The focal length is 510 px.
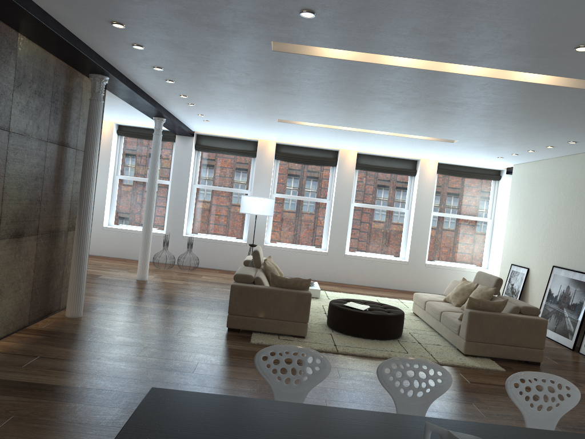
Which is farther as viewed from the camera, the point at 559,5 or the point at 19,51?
the point at 19,51

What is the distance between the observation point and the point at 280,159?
1163cm

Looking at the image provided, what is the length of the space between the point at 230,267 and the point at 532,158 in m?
6.56

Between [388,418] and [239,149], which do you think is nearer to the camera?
[388,418]

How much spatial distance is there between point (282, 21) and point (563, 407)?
316 centimetres

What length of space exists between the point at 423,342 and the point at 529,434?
457cm

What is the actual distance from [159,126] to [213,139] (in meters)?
2.73

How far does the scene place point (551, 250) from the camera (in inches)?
341

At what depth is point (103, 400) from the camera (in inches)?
151

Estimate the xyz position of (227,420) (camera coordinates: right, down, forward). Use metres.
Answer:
(-0.27, 0.82, 2.05)

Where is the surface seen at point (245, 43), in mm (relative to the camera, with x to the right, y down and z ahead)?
(-408, -1546, 4444)

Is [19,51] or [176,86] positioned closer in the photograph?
[19,51]

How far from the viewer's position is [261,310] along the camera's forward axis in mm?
6206

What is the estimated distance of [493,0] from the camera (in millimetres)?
3060

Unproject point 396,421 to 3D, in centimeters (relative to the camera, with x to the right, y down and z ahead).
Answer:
(46, 90, 225)

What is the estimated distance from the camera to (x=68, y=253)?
6.31m

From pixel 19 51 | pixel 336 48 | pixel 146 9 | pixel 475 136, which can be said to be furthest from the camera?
pixel 475 136

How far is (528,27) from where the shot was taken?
339 centimetres

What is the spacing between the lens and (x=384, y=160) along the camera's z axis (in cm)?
1170

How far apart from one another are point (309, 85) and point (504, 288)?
6539mm

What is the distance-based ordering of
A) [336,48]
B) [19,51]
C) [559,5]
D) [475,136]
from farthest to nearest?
1. [475,136]
2. [19,51]
3. [336,48]
4. [559,5]

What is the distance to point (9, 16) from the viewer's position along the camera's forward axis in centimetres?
413

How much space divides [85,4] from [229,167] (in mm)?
7801
